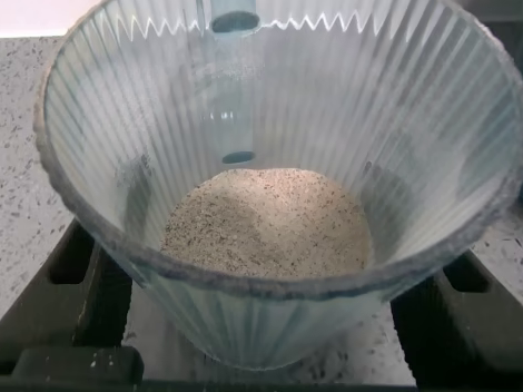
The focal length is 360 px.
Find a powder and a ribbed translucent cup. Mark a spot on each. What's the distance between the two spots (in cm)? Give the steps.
Powder: at (269, 223), depth ≈ 15.7 cm
Ribbed translucent cup: at (299, 85), depth ≈ 13.5 cm
Difference across the image ≈ 5.4 cm
Depth difference = 15.7 - 13.5 = 2.2 cm
Straight-line distance = √(difference across the image² + depth difference²) = √(5.4² + 2.2²) = 5.8 cm
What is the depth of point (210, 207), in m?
0.162
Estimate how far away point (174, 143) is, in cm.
14.0
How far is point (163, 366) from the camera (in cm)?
14.1
